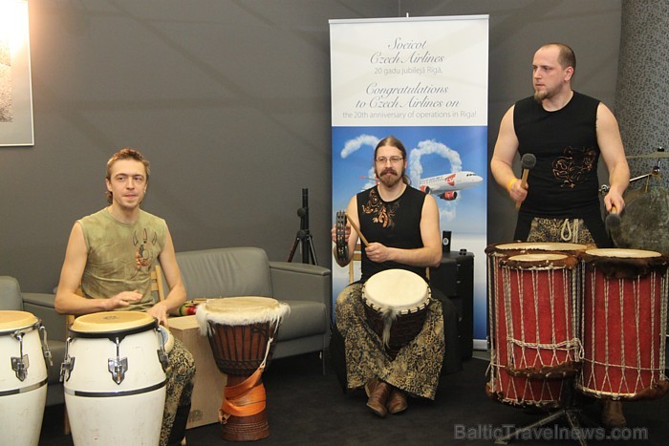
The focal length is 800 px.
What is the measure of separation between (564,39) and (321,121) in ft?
5.88

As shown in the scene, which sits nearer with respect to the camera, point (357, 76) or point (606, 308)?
point (606, 308)

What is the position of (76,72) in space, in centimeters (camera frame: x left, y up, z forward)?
(154, 90, 477)

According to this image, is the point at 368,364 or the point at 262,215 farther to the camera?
the point at 262,215

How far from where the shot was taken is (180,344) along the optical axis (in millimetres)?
3232

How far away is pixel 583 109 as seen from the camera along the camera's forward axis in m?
3.45

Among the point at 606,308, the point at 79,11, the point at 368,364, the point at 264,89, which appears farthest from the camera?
the point at 264,89

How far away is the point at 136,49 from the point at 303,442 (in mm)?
2807

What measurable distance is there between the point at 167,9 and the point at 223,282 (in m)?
1.82

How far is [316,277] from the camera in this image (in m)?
4.70

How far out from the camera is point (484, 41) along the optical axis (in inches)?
206

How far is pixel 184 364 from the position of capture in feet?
10.2

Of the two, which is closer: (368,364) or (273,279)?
(368,364)

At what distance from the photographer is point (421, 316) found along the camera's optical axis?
3727mm

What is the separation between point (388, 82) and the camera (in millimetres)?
5406

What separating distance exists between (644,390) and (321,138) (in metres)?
3.39

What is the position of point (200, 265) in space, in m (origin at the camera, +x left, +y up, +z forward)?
(0.81, -0.26, 4.82)

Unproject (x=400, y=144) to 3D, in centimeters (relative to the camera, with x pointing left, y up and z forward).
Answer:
(-34, 40, 404)

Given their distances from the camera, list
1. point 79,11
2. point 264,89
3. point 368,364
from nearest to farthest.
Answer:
1. point 368,364
2. point 79,11
3. point 264,89

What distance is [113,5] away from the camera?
4918mm

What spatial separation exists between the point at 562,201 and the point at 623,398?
2.89ft

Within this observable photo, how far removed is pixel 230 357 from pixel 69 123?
209 centimetres

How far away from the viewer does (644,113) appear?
4.73 metres
